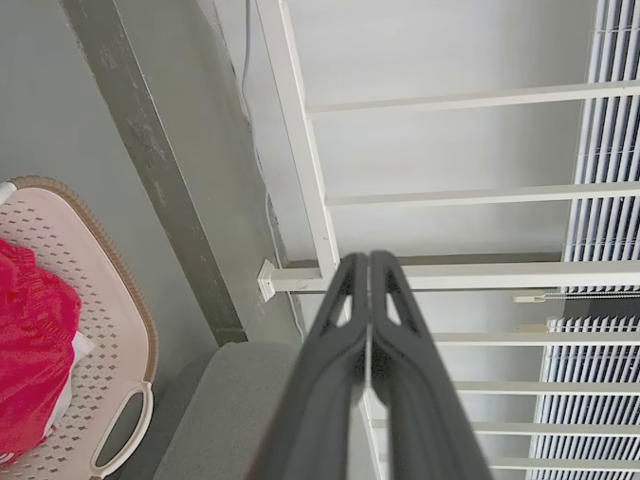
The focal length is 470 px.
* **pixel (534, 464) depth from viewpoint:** 132.3 centimetres
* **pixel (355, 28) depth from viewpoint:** 92.2 centimetres
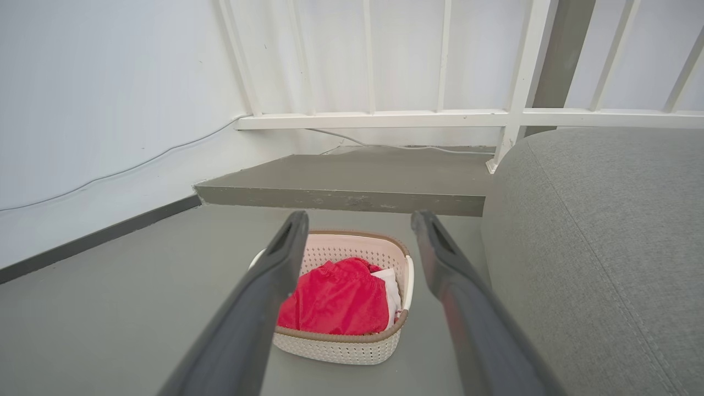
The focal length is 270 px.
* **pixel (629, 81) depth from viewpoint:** 67.6 centimetres
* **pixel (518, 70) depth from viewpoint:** 67.6 centimetres
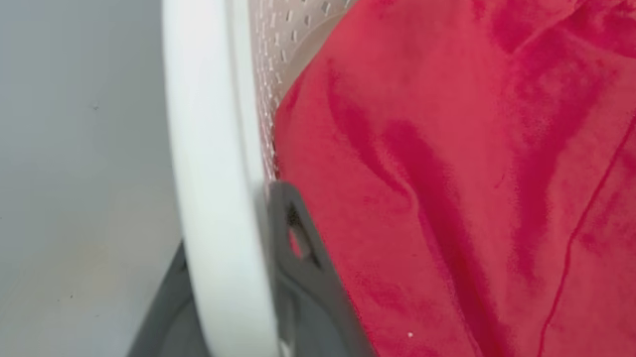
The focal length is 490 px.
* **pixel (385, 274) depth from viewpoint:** 17.9 centimetres
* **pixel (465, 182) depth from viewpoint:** 17.8 centimetres
